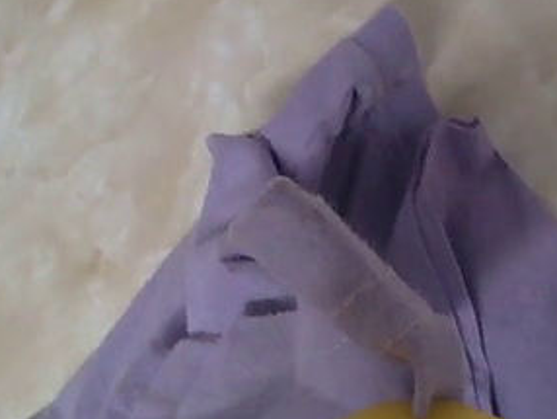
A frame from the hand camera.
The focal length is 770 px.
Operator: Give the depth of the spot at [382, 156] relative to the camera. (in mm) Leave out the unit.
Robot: 260
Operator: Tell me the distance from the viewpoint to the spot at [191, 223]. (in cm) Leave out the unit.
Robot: 31.0
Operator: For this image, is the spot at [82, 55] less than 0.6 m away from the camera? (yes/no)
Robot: Yes
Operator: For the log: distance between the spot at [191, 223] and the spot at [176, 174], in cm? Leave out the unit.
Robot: 2.3
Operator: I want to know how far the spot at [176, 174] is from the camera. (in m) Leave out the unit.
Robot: 0.320
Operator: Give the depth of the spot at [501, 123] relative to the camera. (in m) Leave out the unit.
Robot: 0.248
